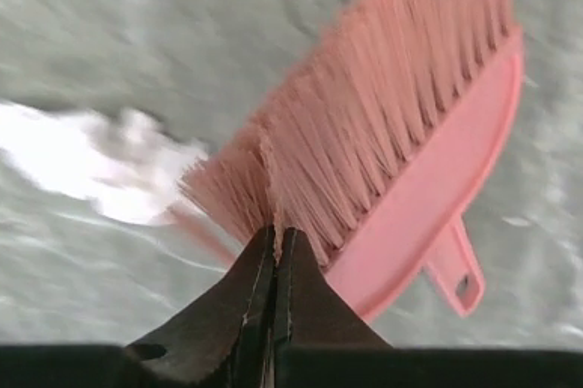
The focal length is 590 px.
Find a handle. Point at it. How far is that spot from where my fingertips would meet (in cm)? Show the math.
Where the fingertips would meet: at (280, 246), depth ~ 14.9 cm
Handle: at (452, 266), depth ~ 27.1 cm
Forward = object depth - fingertip depth = 27.1 - 14.9 = 12.2 cm
Right of the fingertips ~ 7.4 cm
Down from the fingertips ~ 2.5 cm
Straight-line distance = sqrt(forward**2 + right**2 + down**2) = sqrt(12.2**2 + 7.4**2 + 2.5**2) = 14.5 cm
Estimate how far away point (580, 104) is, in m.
0.224
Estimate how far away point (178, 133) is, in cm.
22.8
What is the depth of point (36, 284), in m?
0.281
